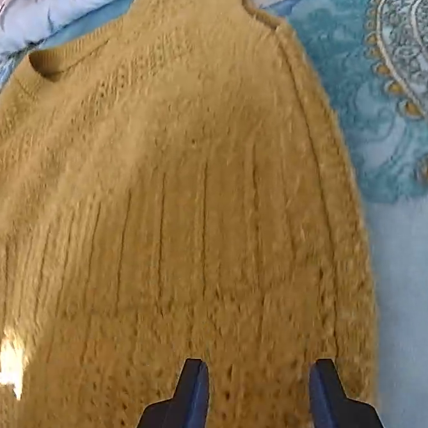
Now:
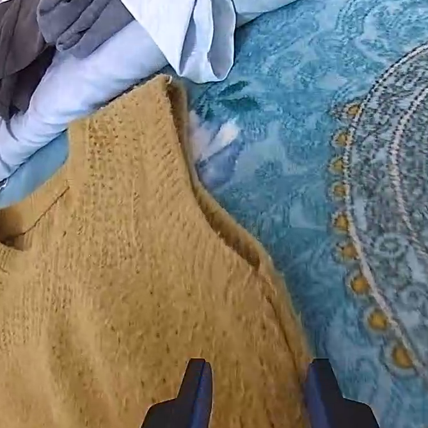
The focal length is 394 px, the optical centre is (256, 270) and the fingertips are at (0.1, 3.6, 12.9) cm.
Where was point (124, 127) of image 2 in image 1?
out of view
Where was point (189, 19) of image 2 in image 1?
out of view
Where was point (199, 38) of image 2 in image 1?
out of view
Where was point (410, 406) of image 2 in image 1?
[418, 137]
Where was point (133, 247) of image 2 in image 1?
[180, 64]
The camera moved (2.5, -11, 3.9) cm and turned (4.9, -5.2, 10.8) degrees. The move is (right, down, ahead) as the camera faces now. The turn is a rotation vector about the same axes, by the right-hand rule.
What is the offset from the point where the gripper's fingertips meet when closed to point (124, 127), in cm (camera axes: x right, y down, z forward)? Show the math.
Match in image 1: out of view, so can't triangulate
Depth by eye ≈ 25.7 cm
Right of the camera ≈ -9.4 cm
Down from the camera ≈ -10.2 cm
Offset = (right, down, depth) - fingertips = (-9.4, -10.2, 25.7) - (0.1, 3.6, 12.9) = (-9.5, -13.8, 12.8) cm
Between the fingers? no
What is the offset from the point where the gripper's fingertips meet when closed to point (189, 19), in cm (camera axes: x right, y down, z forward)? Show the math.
Match in image 1: out of view, so can't triangulate
Depth by eye ≈ 22.1 cm
Right of the camera ≈ -4.5 cm
Down from the camera ≈ -16.7 cm
Offset = (right, down, depth) - fingertips = (-4.5, -16.7, 22.1) - (0.1, 3.6, 12.9) = (-4.6, -20.3, 9.2) cm
Between the fingers? no
